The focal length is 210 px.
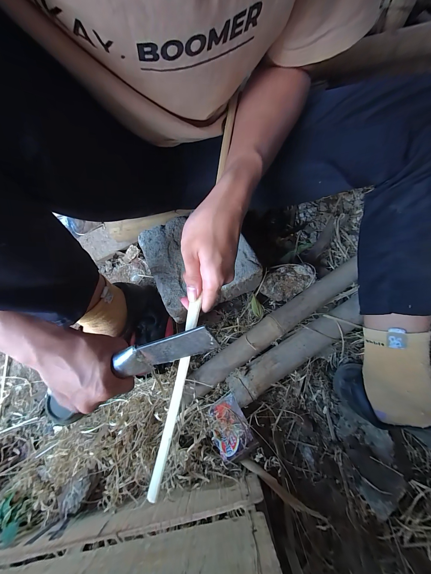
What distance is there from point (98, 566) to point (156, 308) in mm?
324

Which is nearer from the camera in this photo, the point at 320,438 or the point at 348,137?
the point at 348,137

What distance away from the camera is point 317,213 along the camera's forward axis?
0.543m

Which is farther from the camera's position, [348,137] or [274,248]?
[274,248]

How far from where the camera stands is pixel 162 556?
0.696 ft

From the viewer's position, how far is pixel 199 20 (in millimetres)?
140

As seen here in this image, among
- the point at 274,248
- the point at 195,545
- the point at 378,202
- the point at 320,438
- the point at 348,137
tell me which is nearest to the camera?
the point at 195,545

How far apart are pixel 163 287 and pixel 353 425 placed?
1.400 feet

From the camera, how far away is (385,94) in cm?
28.8

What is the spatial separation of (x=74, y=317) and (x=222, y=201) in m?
0.210

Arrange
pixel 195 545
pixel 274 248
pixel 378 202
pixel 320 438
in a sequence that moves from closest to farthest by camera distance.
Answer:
1. pixel 195 545
2. pixel 378 202
3. pixel 320 438
4. pixel 274 248

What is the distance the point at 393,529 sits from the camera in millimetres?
335

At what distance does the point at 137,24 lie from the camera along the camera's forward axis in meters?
0.131

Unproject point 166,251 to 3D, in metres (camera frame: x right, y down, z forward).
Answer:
(-0.096, -0.070, 0.416)

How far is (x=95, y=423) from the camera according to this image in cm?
37.8

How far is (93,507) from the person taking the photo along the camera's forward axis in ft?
1.070

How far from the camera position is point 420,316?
311 millimetres

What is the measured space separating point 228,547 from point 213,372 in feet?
0.694

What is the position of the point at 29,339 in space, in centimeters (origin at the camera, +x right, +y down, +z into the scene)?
(-20.5, 5.8, 23.3)

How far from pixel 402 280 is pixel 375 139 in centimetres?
20.4

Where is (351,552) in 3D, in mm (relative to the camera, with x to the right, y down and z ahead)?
(204, 397, 317)

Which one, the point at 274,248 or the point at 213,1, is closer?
the point at 213,1

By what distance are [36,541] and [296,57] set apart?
2.272 ft
